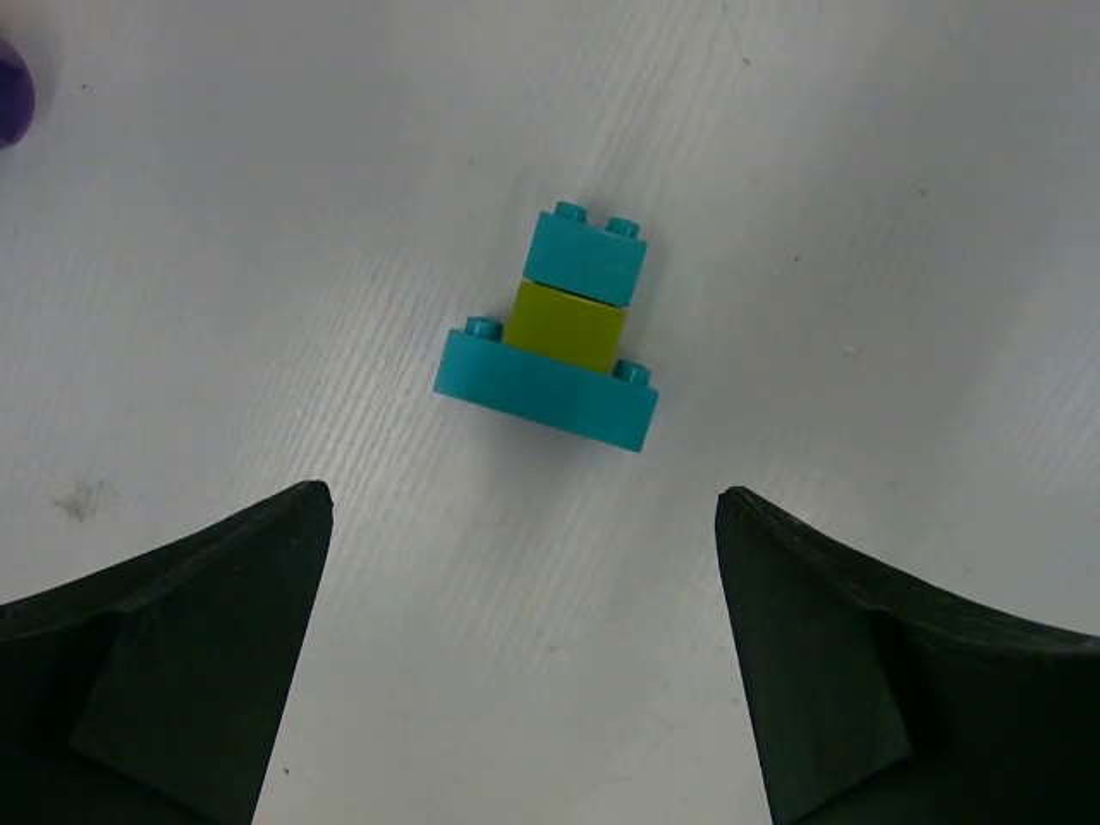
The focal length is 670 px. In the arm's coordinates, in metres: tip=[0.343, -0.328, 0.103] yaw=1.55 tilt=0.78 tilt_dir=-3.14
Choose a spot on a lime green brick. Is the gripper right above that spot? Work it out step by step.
Lime green brick: at (568, 327)
Where the gripper would land: (534, 449)
Error right in the picture ≈ 0.011 m
Error up in the picture ≈ 0.040 m
Picture right, in the arm's axes = (cos(yaw), sin(yaw)) = (cos(1.55), sin(1.55)) = (0.021, 1.000)
Picture up, in the arm's axes = (-sin(yaw), cos(yaw)) = (-1.000, 0.021)
Move = error right × picture right + error up × picture up = 0.011 × (0.021, 1.000) + 0.040 × (-1.000, 0.021) = (-0.040, 0.012) m
Goal = tip + move = (0.343, -0.328) + (-0.040, 0.012) = (0.303, -0.316) m
Length of the move = √((-0.040)² + 0.012²) = 0.042 m
Lined up (within 0.02 m)? 0.042 ≥ 0.02, so no
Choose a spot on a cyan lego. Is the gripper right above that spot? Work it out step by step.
Cyan lego: at (581, 258)
Where the gripper would land: (534, 449)
Error right in the picture ≈ 0.015 m
Error up in the picture ≈ 0.059 m
Picture right, in the arm's axes = (cos(yaw), sin(yaw)) = (cos(1.55), sin(1.55)) = (0.021, 1.000)
Picture up, in the arm's axes = (-sin(yaw), cos(yaw)) = (-1.000, 0.021)
Move = error right × picture right + error up × picture up = 0.015 × (0.021, 1.000) + 0.059 × (-1.000, 0.021) = (-0.059, 0.016) m
Goal = tip + move = (0.343, -0.328) + (-0.059, 0.016) = (0.284, -0.312) m
Length of the move = √((-0.059)² + 0.016²) = 0.061 m
Lined up (within 0.02 m)? 0.061 ≥ 0.02, so no
